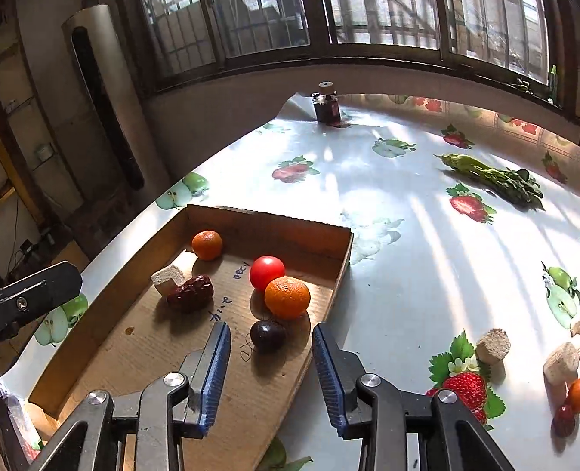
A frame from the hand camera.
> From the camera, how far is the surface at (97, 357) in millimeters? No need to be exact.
188 mm
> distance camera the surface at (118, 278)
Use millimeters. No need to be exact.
225 mm
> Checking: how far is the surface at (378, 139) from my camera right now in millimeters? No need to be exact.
466 mm
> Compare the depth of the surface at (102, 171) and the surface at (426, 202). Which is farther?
The surface at (102, 171)
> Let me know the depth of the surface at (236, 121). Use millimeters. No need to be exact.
1440 mm
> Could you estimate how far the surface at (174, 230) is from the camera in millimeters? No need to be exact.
288 mm
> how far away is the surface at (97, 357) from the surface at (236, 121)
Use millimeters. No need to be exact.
1490 mm
